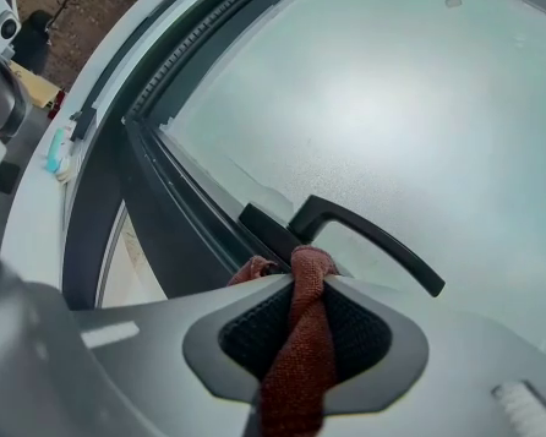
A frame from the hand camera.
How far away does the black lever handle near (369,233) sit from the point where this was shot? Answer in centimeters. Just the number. 12.4
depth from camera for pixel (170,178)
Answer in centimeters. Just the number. 20.3
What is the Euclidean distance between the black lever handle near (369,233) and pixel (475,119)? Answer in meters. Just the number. 0.183
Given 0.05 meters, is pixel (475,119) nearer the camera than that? no
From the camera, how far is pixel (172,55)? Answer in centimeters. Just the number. 27.1
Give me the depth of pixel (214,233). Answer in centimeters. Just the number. 16.0
